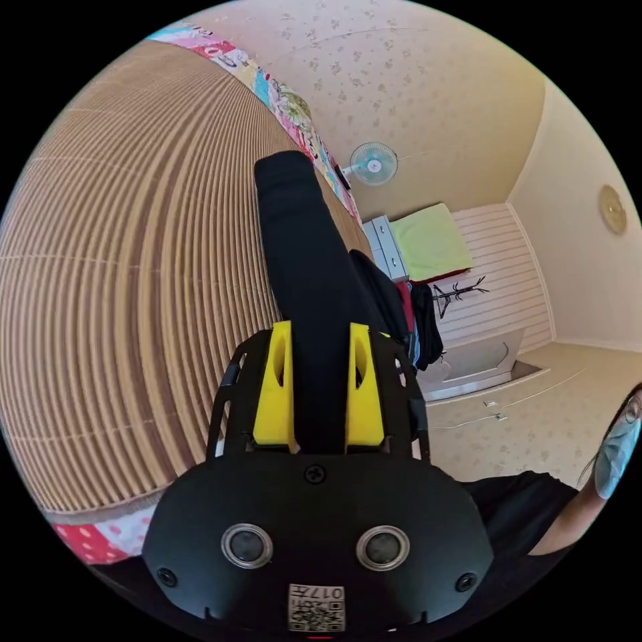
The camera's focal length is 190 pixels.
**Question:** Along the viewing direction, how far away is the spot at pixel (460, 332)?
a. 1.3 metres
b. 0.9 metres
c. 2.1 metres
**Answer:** c

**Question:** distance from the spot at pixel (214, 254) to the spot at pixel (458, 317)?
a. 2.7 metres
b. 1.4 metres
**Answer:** a

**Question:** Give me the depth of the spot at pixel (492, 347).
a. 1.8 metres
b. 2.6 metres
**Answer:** a

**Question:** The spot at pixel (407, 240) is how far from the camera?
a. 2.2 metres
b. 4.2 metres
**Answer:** a

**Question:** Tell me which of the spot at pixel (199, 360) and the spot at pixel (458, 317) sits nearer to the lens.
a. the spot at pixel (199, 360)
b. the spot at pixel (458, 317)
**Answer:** a

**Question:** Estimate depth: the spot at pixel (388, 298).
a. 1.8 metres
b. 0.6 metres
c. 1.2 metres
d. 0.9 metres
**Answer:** b

